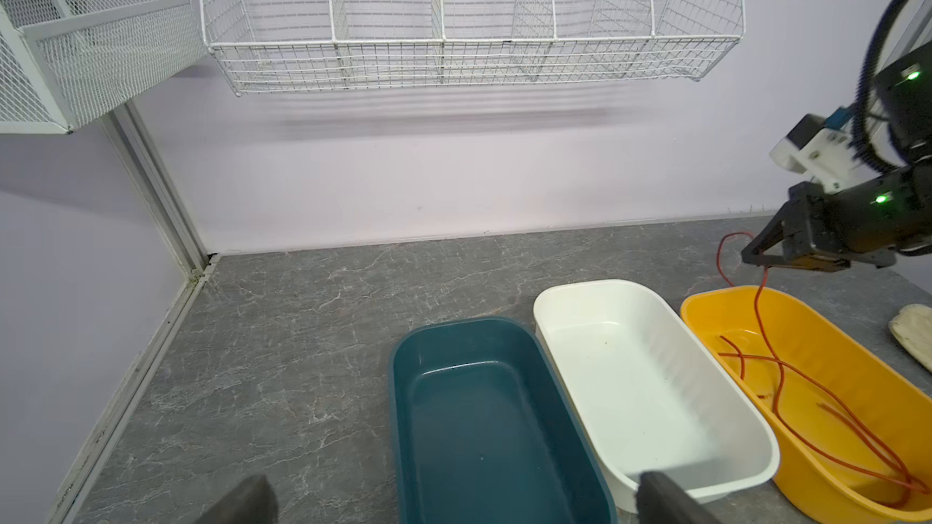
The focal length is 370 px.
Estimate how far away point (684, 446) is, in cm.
37.9
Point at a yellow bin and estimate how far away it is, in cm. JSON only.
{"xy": [836, 494], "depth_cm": 29.6}
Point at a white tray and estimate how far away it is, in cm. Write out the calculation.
Pixel: (666, 415)
Opposite edges: (608, 280), (709, 501)
Size in pixels = sqrt((709 - 608)**2 + (501 - 280)**2) = 243 px
Actual size ~ 24.9 cm
Depth = focal length * actual size / size in pixels = 370 * 24.9 / 243 = 37.9 cm
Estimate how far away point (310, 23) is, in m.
0.48
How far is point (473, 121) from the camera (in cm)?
58.5
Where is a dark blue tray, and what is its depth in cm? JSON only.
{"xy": [504, 496], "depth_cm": 34.2}
